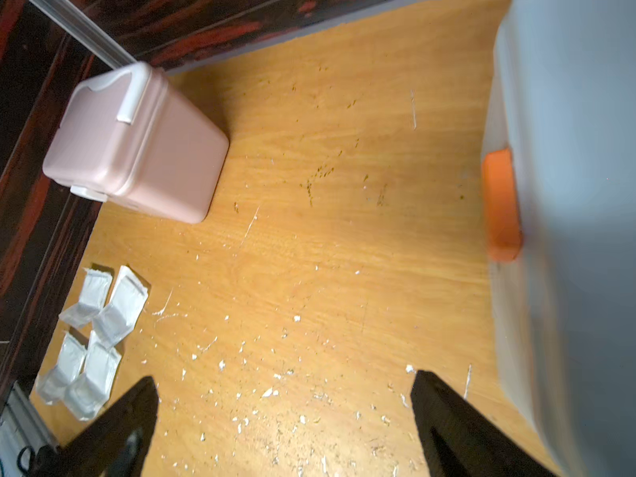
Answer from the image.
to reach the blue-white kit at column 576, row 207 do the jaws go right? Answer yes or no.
Yes.
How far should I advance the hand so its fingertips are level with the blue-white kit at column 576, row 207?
Approximately 3.0 centimetres.
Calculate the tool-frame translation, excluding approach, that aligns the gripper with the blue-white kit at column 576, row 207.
Right 10.8 centimetres, up 5.3 centimetres.
